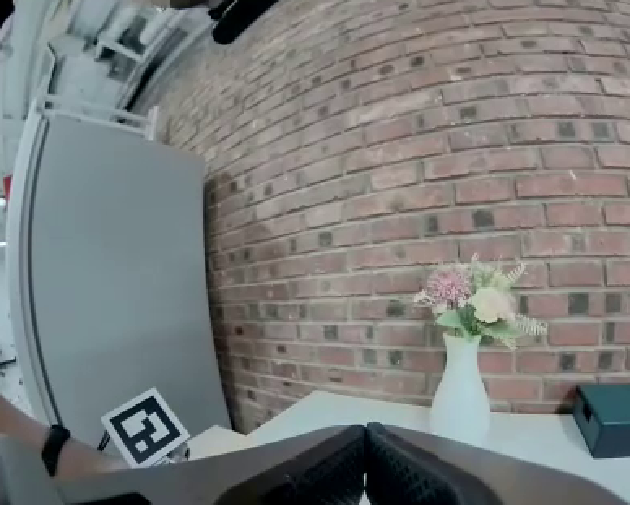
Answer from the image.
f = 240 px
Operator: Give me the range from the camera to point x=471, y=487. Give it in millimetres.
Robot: 37 mm
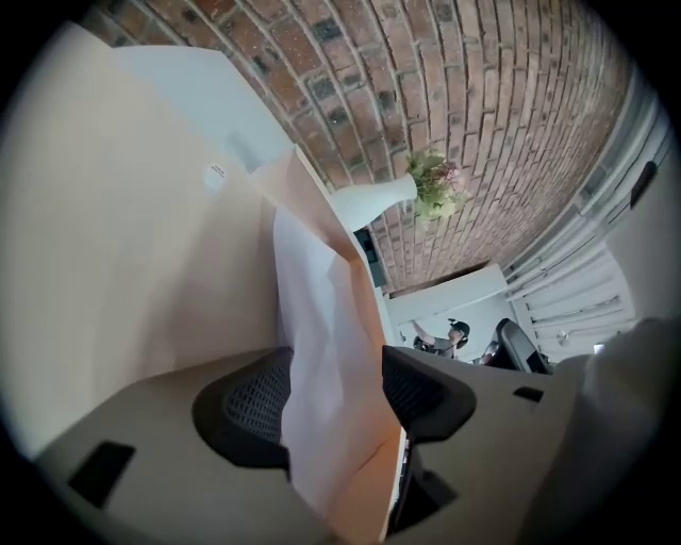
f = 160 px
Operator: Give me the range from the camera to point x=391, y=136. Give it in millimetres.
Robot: 322 mm
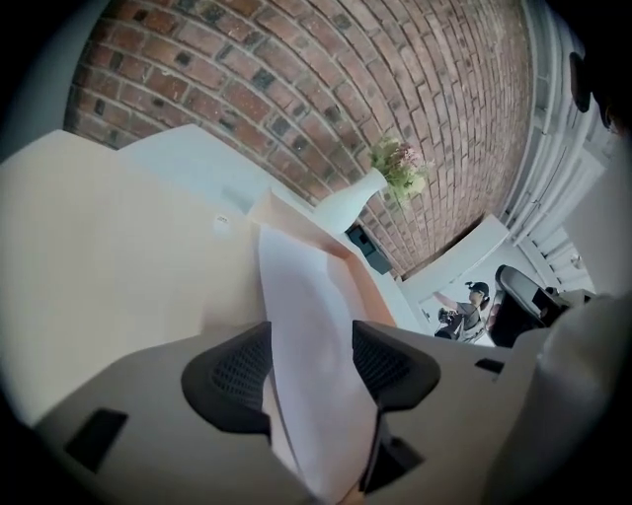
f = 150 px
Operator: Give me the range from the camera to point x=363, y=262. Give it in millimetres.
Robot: 249 mm
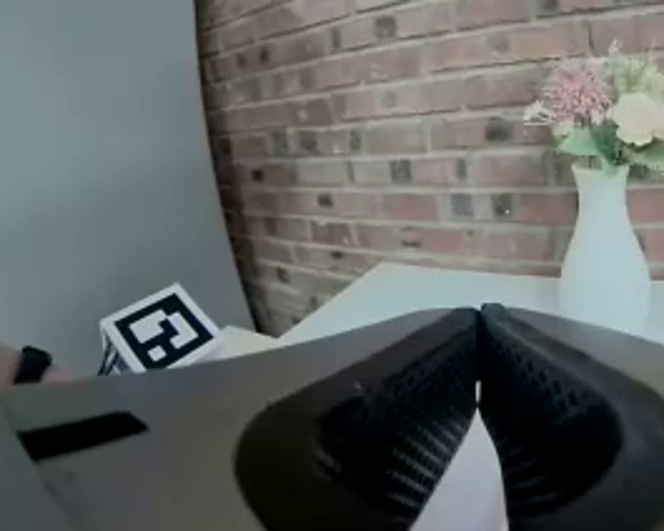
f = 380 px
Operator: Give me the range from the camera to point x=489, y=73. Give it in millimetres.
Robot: 441 mm
